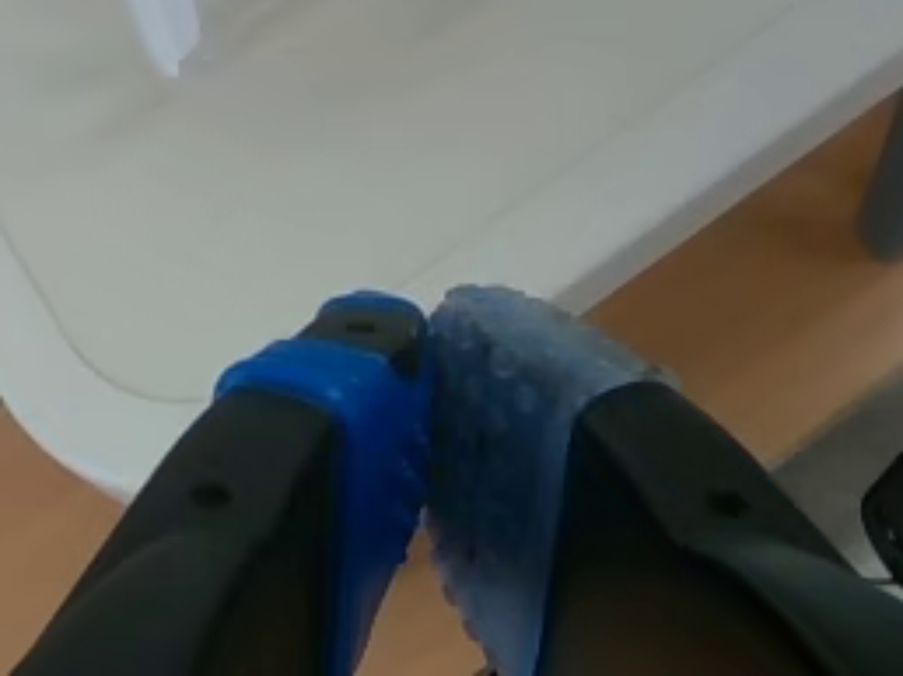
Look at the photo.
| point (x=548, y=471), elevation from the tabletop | 191 mm |
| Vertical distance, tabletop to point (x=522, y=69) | 0 mm |
